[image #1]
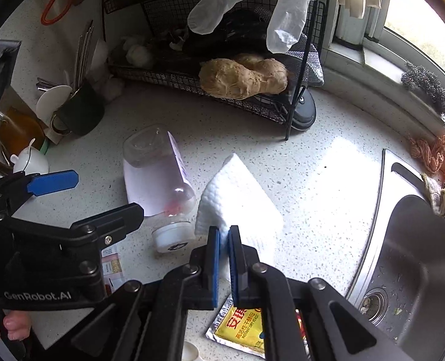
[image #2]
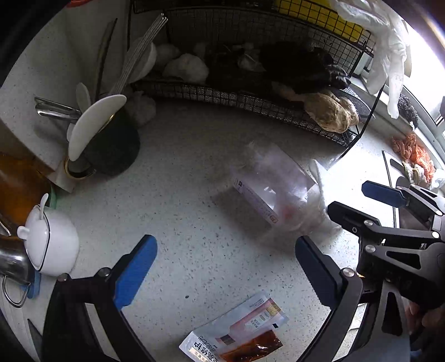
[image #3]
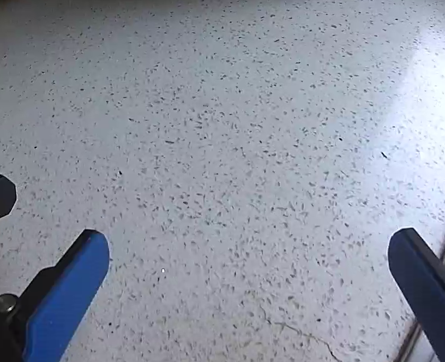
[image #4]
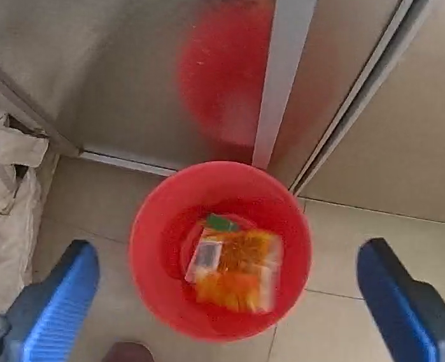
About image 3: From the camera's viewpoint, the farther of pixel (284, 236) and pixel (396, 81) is pixel (396, 81).
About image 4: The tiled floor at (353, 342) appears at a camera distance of 610 millimetres.
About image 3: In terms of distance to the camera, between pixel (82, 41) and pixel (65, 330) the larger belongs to pixel (82, 41).
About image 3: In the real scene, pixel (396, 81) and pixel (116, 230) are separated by 209 millimetres, point to point.
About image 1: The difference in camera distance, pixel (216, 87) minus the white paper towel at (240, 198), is 47 millimetres.
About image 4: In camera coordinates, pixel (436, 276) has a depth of 619 millimetres.
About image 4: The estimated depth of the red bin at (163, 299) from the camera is 464 millimetres.
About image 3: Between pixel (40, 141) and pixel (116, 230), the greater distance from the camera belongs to pixel (40, 141).
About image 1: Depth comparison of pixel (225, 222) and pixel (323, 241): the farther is pixel (323, 241).
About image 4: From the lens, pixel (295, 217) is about 446 millimetres away.
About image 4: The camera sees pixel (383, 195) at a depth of 509 millimetres.
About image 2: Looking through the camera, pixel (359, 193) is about 217 millimetres away.
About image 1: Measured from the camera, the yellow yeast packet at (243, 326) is 142 millimetres away.
